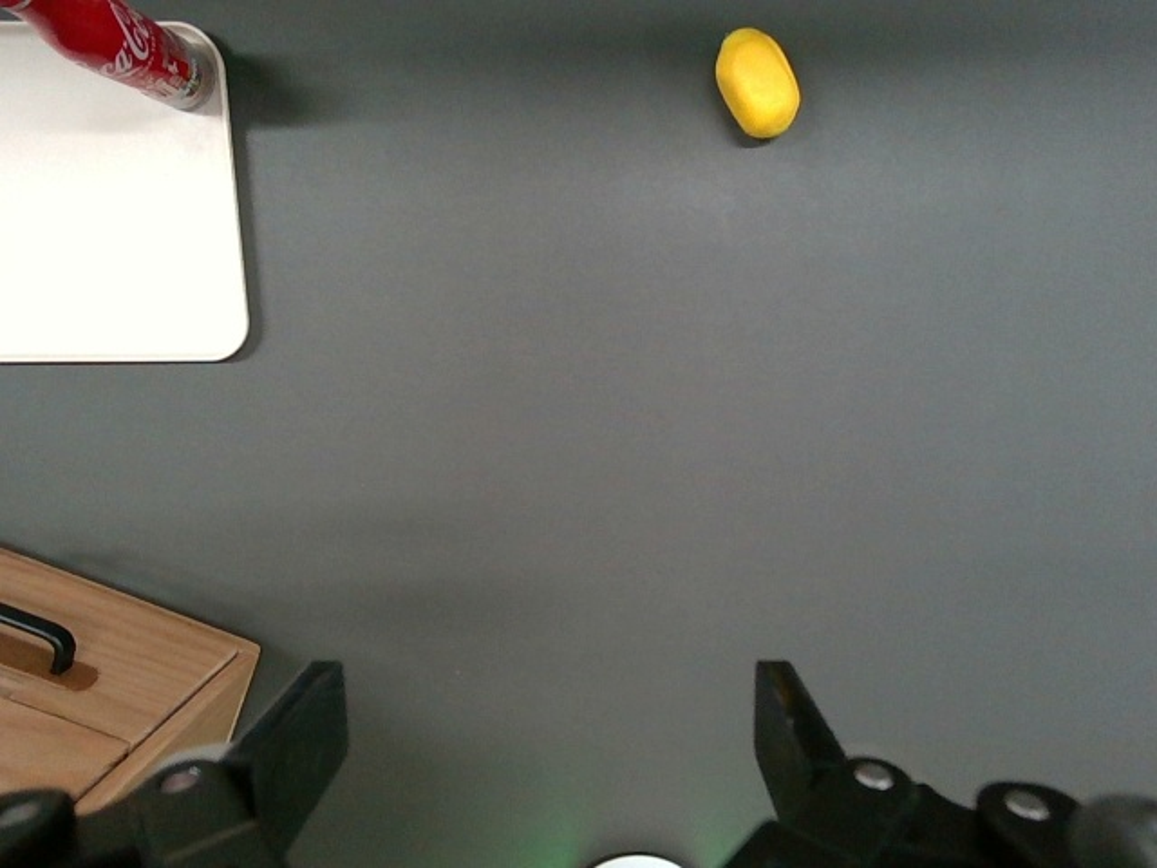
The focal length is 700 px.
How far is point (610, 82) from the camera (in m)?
0.567
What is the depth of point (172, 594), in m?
0.651
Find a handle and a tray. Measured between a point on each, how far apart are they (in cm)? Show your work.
Handle: pixel (42, 628), depth ≈ 52.4 cm
Tray: pixel (122, 270), depth ≈ 59.0 cm
Gap in the image plane ≈ 28.8 cm
Depth gap = 59.0 − 52.4 = 6.6 cm
Straight-line distance = √(gap in the image plane² + depth gap²) = √(28.8² + 6.6²) = 29.5 cm
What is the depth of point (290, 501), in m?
0.634
